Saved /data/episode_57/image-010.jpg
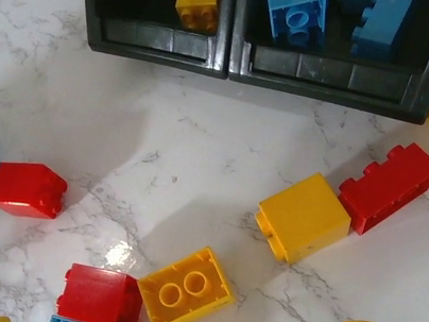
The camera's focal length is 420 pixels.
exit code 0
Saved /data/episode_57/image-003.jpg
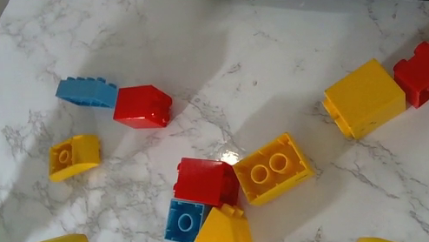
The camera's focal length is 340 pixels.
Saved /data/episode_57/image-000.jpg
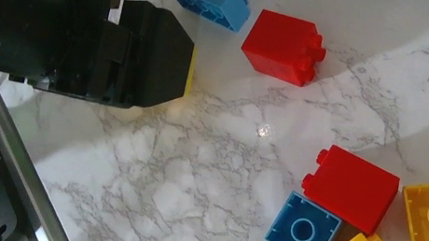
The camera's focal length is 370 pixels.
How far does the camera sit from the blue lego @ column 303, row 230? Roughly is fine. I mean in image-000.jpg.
200 mm.
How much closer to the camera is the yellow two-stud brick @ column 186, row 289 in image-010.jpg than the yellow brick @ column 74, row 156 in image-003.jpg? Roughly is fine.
100 mm.
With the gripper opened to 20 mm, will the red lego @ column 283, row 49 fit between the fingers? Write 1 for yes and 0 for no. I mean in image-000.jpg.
0
